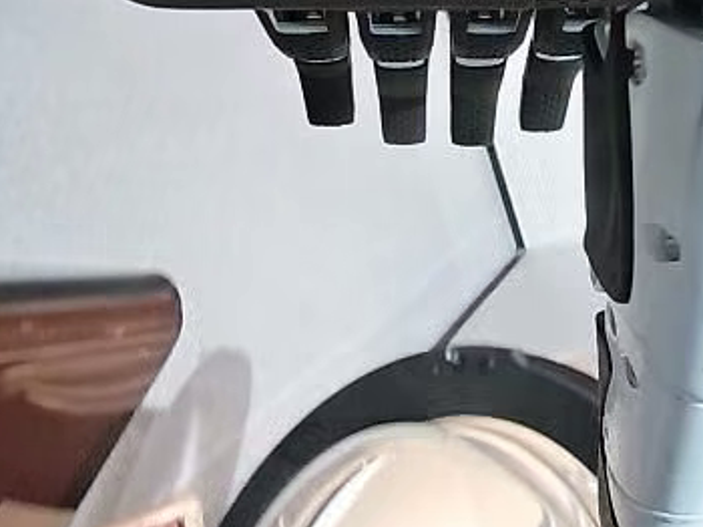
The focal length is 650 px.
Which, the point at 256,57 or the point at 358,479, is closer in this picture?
the point at 358,479

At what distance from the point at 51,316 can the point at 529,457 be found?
0.277m

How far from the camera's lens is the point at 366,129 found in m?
1.149

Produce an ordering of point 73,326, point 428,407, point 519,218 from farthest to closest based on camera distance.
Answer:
point 519,218 → point 428,407 → point 73,326

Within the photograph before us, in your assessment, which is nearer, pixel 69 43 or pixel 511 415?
pixel 511 415

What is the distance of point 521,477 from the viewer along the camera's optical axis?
0.392m

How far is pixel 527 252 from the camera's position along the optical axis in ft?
5.297

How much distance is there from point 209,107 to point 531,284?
805mm

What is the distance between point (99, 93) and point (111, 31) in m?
0.078

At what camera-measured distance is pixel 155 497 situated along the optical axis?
2.501 feet

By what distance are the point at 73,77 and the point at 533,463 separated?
59.2 centimetres

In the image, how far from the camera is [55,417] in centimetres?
37.1

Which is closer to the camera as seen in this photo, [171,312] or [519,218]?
[171,312]

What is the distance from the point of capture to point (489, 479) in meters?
0.403

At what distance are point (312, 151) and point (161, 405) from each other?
16.98 inches

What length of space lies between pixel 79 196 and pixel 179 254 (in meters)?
0.137

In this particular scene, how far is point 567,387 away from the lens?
17.34 inches

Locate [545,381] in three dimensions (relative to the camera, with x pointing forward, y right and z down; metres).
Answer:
(0.454, 0.136, 0.083)

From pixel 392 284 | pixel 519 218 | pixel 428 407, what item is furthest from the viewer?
pixel 519 218

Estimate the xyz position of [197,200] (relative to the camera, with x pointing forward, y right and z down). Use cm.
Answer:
(82.6, -18.6, -8.0)

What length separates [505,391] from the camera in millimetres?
467

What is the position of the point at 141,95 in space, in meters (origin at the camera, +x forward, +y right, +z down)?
(0.773, -0.240, -0.196)

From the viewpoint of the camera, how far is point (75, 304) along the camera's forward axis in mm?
345
